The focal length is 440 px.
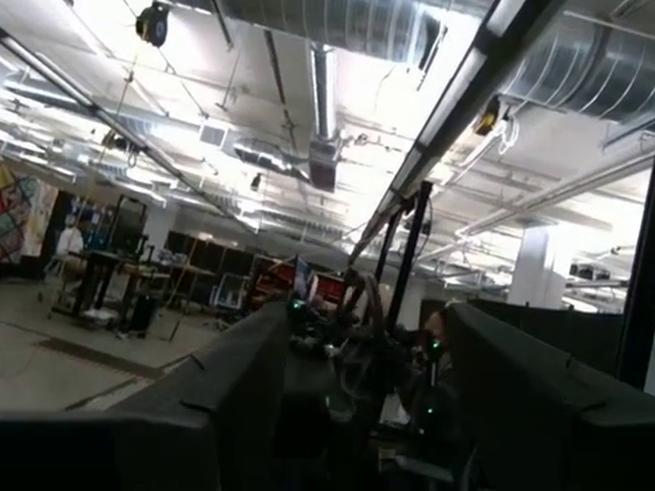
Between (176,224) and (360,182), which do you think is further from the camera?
(176,224)

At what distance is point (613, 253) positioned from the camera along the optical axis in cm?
495.9

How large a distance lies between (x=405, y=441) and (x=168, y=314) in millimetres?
5007

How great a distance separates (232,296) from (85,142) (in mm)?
2864

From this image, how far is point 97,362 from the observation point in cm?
440.9

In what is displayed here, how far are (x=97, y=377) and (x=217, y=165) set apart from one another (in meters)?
3.090

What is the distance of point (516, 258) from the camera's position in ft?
18.221

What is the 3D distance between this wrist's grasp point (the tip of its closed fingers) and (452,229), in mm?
5836

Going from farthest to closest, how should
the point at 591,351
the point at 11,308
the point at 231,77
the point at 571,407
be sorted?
1. the point at 11,308
2. the point at 231,77
3. the point at 591,351
4. the point at 571,407

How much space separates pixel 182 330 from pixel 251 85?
3448mm

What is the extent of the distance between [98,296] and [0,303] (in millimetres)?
1094

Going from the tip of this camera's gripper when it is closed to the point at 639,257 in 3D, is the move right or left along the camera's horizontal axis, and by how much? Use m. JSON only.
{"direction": "right", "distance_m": 0.466}

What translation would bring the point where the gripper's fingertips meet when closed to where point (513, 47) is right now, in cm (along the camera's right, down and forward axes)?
(77.2, -85.6, 173.4)

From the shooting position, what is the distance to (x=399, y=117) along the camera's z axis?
4072 mm

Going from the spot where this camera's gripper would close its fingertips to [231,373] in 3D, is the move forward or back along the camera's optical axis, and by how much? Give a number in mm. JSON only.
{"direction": "back", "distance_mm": 41}

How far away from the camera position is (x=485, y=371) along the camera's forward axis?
0.083 metres

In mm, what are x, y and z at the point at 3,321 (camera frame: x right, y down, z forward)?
(-3523, 823, 4788)

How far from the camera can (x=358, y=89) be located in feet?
12.484

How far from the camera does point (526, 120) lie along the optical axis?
3.609m

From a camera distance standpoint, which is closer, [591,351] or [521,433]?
[521,433]

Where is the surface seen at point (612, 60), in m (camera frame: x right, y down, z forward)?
(1.441, -0.937, 2.205)

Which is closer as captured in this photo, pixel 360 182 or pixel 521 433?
pixel 521 433

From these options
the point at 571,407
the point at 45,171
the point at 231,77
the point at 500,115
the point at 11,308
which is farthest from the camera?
the point at 45,171

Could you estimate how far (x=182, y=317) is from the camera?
6.105 metres

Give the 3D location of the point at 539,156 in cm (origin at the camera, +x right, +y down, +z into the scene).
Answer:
(196.6, -82.9, 405.9)

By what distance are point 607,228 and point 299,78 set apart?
3668mm

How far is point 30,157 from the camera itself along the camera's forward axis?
5.948 metres
